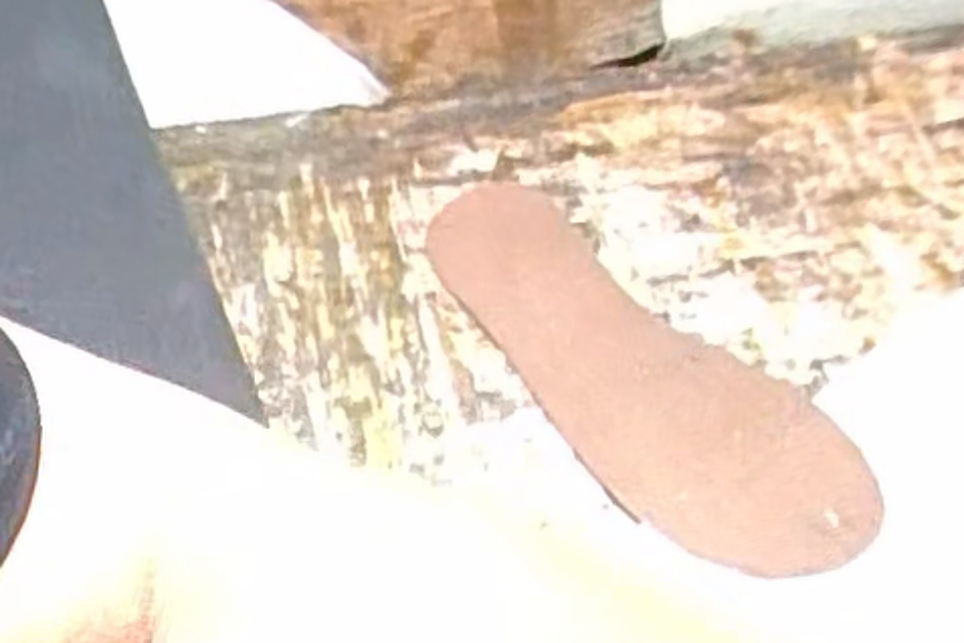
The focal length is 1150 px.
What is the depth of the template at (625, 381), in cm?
52.1
